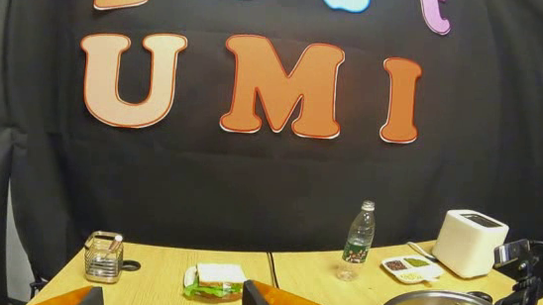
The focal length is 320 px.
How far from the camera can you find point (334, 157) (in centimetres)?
99.3

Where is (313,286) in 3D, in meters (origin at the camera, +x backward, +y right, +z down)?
(-0.699, 0.122, 0.359)

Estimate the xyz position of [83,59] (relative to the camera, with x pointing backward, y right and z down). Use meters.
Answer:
(-0.807, -0.562, -0.326)

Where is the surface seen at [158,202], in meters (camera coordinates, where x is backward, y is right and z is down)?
(-0.915, -0.339, 0.179)

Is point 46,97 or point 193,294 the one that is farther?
point 46,97

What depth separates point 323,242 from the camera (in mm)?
1031

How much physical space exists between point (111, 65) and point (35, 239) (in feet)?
2.222

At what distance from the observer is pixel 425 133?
41.34 inches

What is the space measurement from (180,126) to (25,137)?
18.82 inches

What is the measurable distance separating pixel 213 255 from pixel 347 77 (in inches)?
28.07

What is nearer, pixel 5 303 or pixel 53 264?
pixel 5 303

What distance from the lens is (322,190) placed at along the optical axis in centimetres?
100.2

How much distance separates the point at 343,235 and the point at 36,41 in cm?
124.2

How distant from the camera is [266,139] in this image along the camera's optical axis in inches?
37.16

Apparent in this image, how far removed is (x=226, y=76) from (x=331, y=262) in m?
0.680

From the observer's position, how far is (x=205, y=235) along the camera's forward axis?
0.960 metres

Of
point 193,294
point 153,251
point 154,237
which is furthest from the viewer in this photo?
point 154,237

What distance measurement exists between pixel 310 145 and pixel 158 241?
0.590 m

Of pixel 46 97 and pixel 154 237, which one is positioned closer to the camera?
pixel 46 97

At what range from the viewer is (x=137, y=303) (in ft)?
1.668

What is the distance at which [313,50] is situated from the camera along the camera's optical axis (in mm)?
926

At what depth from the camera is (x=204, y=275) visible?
2.020ft

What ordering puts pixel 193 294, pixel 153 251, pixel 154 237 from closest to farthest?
pixel 193 294, pixel 153 251, pixel 154 237
